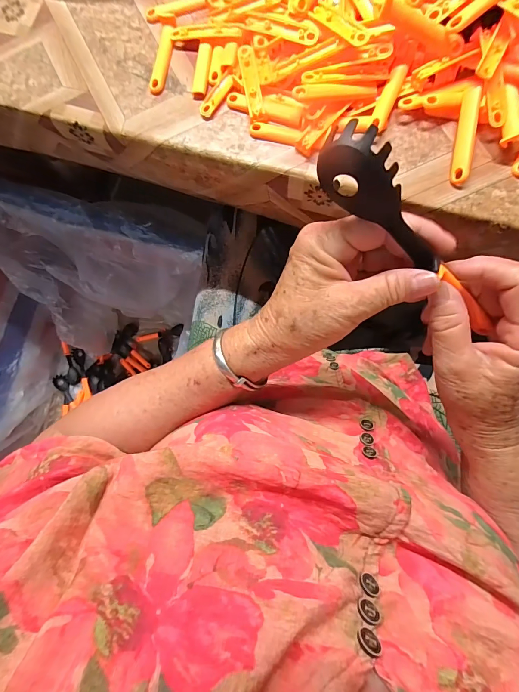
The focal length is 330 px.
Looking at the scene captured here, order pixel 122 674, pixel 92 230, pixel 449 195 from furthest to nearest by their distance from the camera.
pixel 92 230
pixel 449 195
pixel 122 674

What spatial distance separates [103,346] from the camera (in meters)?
0.996

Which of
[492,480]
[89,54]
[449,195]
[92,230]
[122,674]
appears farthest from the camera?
[92,230]

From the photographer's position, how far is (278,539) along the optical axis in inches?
6.88

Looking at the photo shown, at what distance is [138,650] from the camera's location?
0.421ft

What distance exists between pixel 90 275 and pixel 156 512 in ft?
2.154

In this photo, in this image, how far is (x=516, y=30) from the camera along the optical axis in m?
0.253

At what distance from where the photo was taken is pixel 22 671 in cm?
11.7

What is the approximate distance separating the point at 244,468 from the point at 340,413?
0.420 ft

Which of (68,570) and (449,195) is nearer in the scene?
(68,570)

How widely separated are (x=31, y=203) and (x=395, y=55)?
695 mm

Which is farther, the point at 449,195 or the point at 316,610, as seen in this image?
the point at 449,195

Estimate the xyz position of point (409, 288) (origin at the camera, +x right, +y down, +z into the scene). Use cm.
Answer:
(9.2, -3.5, 20.2)

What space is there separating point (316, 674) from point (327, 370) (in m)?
0.271

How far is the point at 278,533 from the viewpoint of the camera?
0.579 ft

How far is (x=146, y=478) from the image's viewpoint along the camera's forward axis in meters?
0.182

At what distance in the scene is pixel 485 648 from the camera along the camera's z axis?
0.538 ft

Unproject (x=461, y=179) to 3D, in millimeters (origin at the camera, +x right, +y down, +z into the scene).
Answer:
(171, -141, 278)

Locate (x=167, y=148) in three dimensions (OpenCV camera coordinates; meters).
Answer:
(-0.092, -0.196, 0.327)

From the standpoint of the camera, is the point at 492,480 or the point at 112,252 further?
the point at 112,252

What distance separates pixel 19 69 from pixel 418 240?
0.447m

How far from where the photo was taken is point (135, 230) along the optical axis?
639mm

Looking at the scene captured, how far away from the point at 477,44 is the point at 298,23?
15.4 cm
